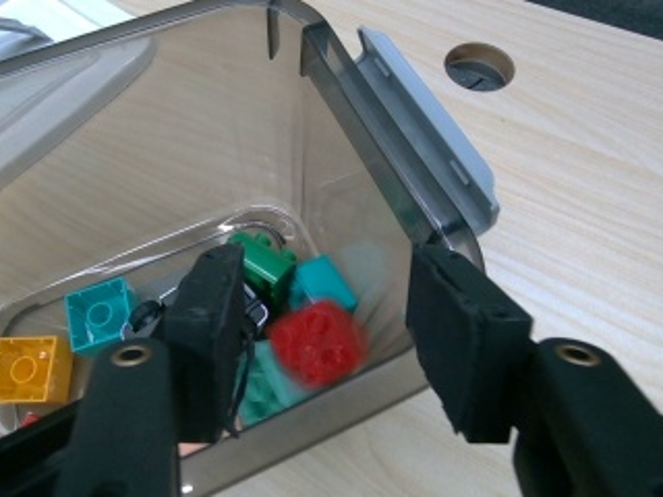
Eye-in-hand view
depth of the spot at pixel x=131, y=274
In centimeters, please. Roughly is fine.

26 cm.

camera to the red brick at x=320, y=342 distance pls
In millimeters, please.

205 mm.

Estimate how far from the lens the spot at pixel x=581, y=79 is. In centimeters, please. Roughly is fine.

34 cm.

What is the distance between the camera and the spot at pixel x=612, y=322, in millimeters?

259 mm.

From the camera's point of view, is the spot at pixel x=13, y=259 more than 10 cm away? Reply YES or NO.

YES.

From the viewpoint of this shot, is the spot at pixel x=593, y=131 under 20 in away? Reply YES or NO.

YES.

